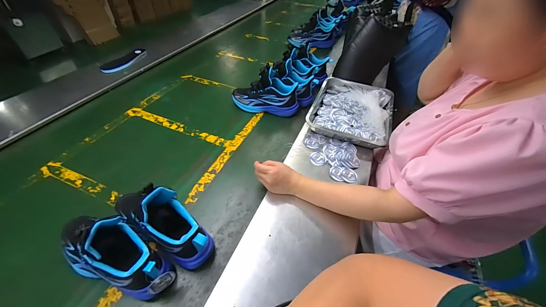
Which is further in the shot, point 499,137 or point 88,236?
point 88,236

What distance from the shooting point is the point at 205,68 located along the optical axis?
1125 millimetres

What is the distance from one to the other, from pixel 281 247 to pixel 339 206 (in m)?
0.16

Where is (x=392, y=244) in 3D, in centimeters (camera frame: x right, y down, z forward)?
(30.4, 23.0, 59.3)

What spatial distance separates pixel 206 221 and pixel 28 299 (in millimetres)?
341

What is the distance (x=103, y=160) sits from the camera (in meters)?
0.68

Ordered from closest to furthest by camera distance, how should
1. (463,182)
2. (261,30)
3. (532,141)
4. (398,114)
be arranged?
(532,141)
(463,182)
(398,114)
(261,30)

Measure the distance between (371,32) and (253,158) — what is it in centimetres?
60.0

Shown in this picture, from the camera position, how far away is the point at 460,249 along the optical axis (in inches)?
20.75

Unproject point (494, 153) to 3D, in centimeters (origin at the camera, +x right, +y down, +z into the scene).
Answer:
(32.2, 0.0, 34.0)

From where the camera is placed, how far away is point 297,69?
0.93 meters

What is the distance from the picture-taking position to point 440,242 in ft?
1.74

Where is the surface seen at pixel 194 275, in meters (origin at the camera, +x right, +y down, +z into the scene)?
(-0.161, 0.249, 0.478)

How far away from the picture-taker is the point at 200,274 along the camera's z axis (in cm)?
48.1

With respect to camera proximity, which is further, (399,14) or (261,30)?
(261,30)

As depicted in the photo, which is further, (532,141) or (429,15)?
(429,15)

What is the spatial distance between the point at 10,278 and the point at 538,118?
94.6 centimetres

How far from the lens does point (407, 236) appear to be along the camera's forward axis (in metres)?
0.57

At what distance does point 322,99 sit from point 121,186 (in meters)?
0.69

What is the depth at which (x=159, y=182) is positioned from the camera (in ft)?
2.09

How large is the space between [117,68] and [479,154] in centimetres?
120.6

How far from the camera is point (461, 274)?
2.074ft

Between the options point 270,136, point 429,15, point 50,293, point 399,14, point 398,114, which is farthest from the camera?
point 398,114
